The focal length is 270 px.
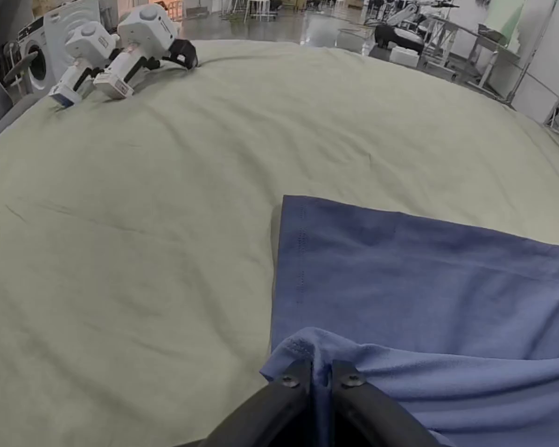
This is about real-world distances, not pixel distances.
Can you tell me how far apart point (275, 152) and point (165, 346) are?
220 millimetres

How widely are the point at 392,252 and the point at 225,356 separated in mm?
148

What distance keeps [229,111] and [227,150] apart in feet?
0.35

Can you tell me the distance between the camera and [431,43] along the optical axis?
300.5 centimetres

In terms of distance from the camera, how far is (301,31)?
343.4cm

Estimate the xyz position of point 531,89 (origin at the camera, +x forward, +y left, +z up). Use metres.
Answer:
(1.745, -2.645, 1.611)

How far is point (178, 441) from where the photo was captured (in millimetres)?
113

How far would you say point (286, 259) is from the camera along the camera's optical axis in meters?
0.19

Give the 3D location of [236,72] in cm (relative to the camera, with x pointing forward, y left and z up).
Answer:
(48.2, 9.5, 30.3)

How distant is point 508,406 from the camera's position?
0.10 m

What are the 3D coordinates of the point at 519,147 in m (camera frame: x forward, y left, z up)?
(0.394, -0.502, 0.182)

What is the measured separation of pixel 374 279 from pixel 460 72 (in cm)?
449.7

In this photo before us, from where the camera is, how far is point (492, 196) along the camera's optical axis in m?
0.27

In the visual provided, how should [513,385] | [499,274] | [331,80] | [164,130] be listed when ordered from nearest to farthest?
1. [513,385]
2. [499,274]
3. [164,130]
4. [331,80]

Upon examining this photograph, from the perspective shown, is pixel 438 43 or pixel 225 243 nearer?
pixel 225 243

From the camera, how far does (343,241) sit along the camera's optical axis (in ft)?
0.67

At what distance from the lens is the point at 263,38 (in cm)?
301.3

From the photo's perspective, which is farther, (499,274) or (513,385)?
(499,274)

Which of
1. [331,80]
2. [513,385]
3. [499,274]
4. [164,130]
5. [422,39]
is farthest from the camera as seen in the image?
[422,39]

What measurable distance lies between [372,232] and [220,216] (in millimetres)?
129

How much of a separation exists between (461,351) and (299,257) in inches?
5.50

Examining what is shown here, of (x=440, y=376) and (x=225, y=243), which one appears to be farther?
(x=225, y=243)

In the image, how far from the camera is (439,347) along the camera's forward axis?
0.473ft
